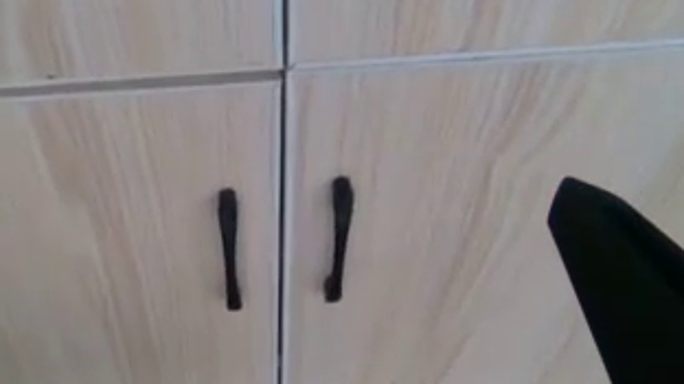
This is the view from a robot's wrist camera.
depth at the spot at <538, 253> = 61.9 cm
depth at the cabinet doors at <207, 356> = 69.2 cm
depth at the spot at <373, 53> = 42.3 cm
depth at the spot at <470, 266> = 62.2 cm
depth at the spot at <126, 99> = 40.9 cm
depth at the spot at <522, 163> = 53.5 cm
